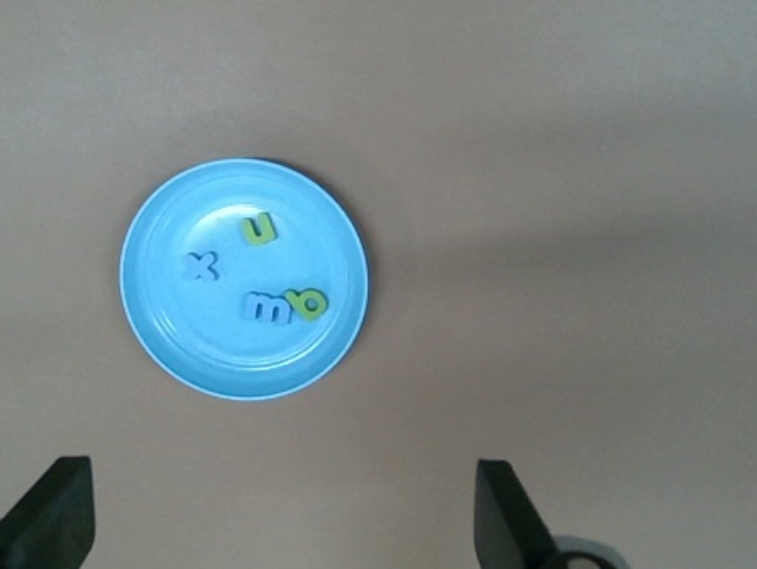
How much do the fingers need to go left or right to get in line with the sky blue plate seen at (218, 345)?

My estimate is 3.2 in to the left.

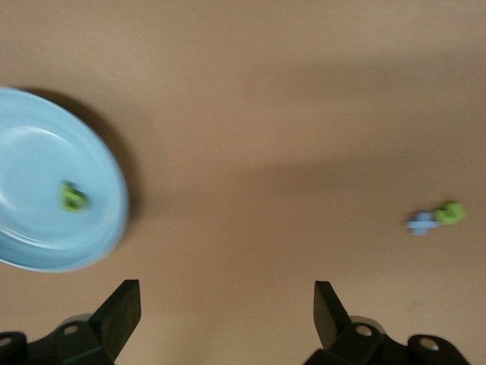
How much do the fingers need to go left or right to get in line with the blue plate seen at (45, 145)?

My estimate is 7.7 in to the left.

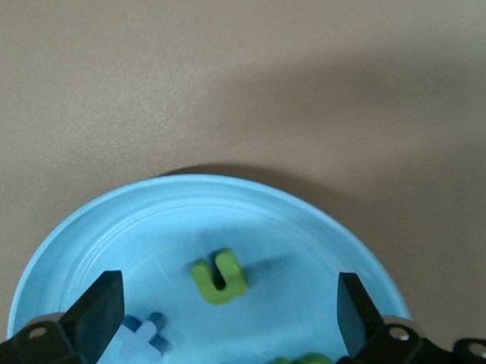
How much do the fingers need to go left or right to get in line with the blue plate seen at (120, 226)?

My estimate is 2.3 in to the left.

